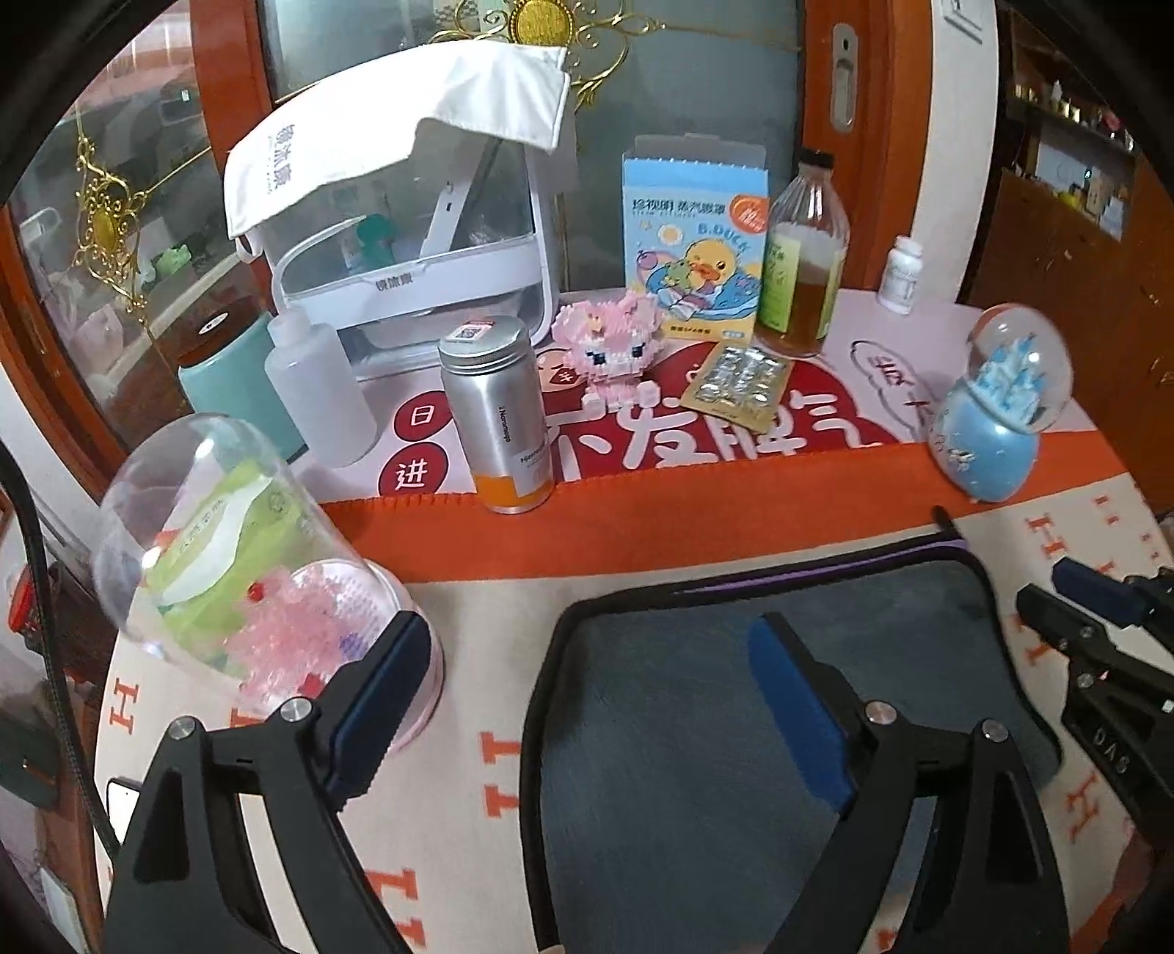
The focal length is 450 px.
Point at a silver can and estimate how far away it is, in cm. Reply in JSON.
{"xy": [503, 419], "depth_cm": 23.1}
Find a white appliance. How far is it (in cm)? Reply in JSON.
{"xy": [412, 243], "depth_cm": 30.7}
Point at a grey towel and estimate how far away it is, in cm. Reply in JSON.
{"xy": [683, 734], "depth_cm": 17.9}
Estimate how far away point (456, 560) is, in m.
0.262
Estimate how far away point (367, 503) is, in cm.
29.6
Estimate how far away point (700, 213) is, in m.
0.303
